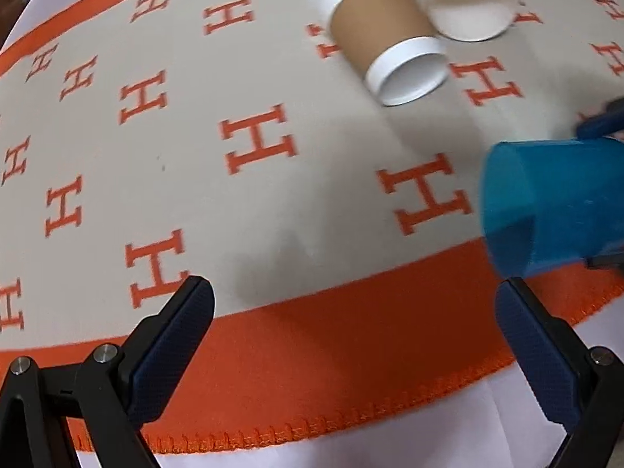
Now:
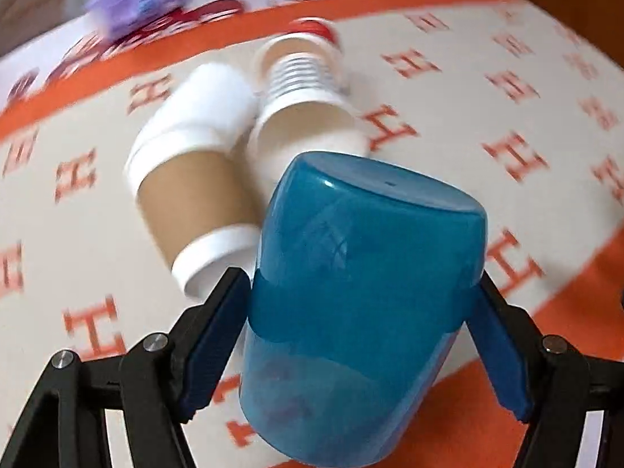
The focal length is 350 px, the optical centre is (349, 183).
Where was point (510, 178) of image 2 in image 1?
[612, 72]
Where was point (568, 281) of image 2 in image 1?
out of view
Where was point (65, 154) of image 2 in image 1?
[212, 2]
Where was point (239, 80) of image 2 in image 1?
out of view
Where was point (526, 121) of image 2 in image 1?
[622, 37]
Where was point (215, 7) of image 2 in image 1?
out of view
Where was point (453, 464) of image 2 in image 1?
[572, 277]
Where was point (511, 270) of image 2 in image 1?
hidden
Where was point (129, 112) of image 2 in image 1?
out of view
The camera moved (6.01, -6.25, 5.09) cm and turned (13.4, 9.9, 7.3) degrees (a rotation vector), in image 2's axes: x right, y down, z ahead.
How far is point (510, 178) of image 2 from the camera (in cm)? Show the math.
Same point in image 1: (612, 72)
Lens distortion: too large to triangulate
Depth ~ 25.6 cm
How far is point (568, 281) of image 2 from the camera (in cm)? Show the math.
Same point in image 1: out of view, so can't triangulate
Depth ~ 20.1 cm
